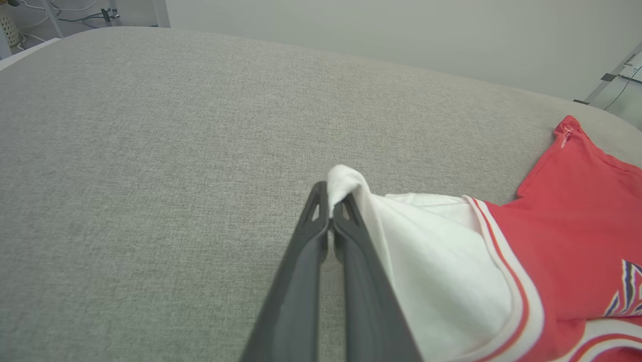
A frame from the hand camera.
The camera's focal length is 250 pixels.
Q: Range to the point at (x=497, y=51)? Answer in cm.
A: 59.2 centimeters
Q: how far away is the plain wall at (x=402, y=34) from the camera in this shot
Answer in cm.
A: 56.5 centimeters
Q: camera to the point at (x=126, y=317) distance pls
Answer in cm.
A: 12.3 centimeters
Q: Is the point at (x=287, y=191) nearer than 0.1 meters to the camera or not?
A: no
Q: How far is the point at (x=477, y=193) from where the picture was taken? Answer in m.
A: 0.212 meters
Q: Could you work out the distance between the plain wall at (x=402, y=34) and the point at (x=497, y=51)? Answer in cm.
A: 25.5 centimeters
